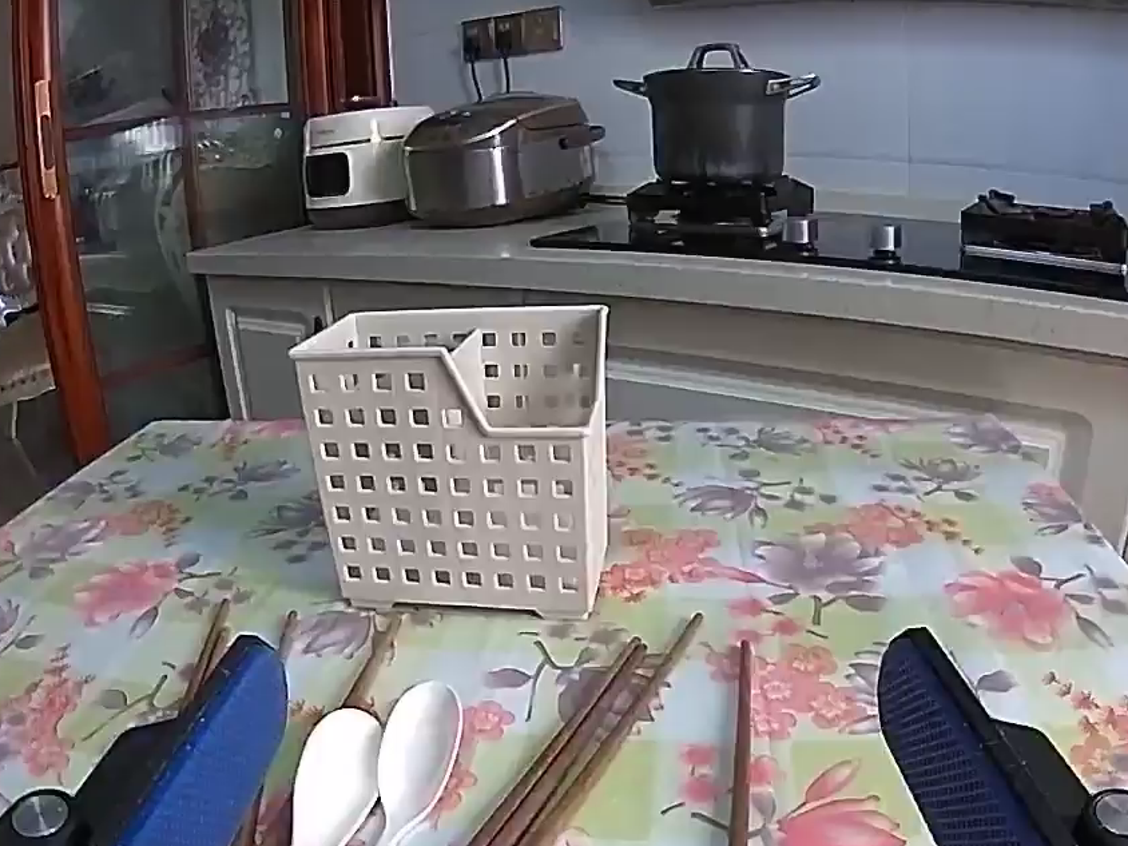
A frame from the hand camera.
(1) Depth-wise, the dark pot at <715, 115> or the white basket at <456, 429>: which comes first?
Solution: The white basket.
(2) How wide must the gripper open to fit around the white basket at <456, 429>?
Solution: 14.9 cm.
